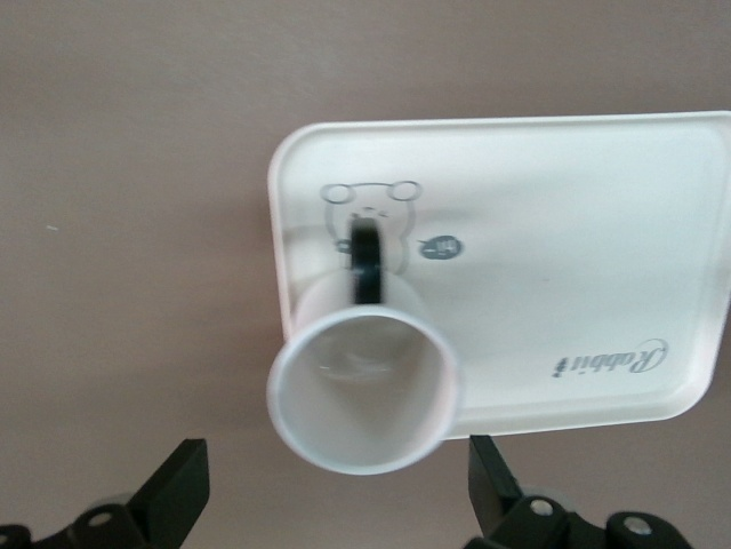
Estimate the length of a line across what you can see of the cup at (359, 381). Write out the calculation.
Physical span ~ 11.4 cm
Edges: (305, 293), (411, 464)
Span in the image = sqrt((411 - 305)**2 + (464 - 293)**2) = 201 px
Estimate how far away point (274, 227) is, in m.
0.272
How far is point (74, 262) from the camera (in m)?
0.272
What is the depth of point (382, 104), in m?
0.259
